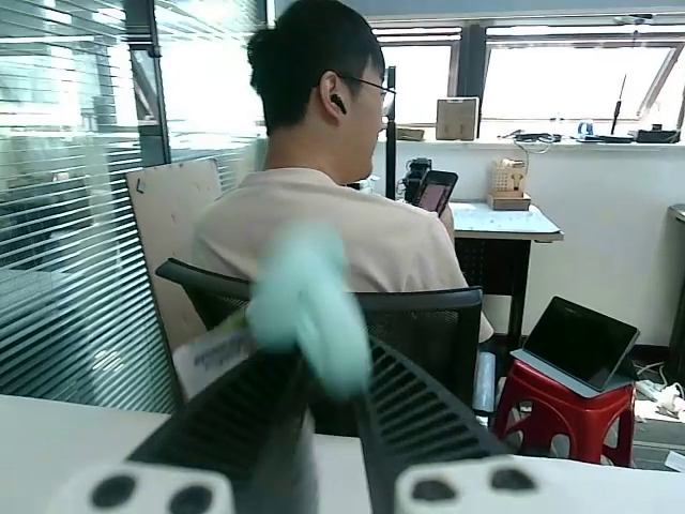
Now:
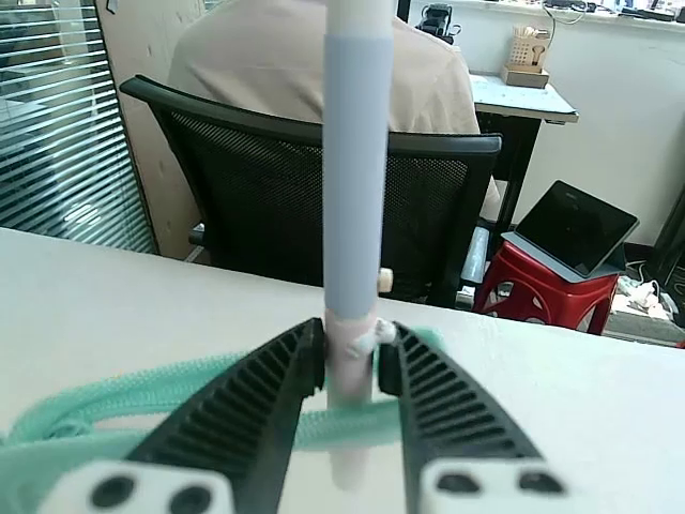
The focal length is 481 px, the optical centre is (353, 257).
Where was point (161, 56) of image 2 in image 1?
[183, 223]
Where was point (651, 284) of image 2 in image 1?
[674, 387]
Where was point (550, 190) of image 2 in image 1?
[549, 306]
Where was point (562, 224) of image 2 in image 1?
[567, 338]
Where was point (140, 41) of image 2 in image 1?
[164, 214]
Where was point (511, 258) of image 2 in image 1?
[524, 376]
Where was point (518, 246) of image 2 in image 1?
[529, 364]
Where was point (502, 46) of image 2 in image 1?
[484, 176]
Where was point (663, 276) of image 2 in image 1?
[683, 377]
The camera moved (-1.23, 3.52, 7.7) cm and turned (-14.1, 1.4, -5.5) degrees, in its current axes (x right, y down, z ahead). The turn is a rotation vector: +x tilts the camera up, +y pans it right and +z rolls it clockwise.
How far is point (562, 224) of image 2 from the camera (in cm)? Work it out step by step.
Match in image 1: (567, 338)
Lens distortion: small
With the camera's turn undone = (567, 338) rotated by (14.1, -1.4, 5.5) degrees = (547, 238)
Shift in x = 547 − 562 = -15 px
Pixels from centre = 547 − 353 = 194 px
Depth = (focal length × move right − pixels from centre × move ahead) / shift = (481 × (-1.23) − 194 × 7.7) / (-15) = (-591.63 − 1493.8) / (-15) = -2085.43 / (-15) = 139.0 cm
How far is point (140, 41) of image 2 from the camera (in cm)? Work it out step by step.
Match in image 1: (164, 214)
Lens distortion: small
With the camera's turn undone = (164, 214) rotated by (14.1, -1.4, 5.5) degrees = (150, 68)
Shift in y = 68 − 41 = 27 px
Pixels from centre = 68 − 257 = -189 px
Depth = (focal length × move down − pixels from centre × move ahead) / shift = (481 × 3.52 − (-189) × 7.7) / 27 = (1693.12 − (-1455.3)) / 27 = 3148.42 / 27 = 116.6 cm
